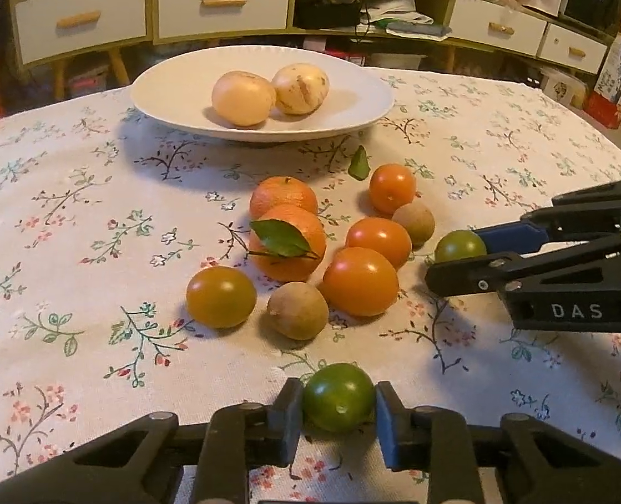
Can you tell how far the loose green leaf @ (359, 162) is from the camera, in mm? 303 mm
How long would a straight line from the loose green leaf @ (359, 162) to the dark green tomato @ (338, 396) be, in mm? 204 mm
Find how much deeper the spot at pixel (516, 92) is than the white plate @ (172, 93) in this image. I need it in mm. 204 mm
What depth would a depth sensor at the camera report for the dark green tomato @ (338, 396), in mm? 138 mm
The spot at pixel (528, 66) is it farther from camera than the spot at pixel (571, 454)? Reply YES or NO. YES
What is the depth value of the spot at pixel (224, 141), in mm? 316 mm
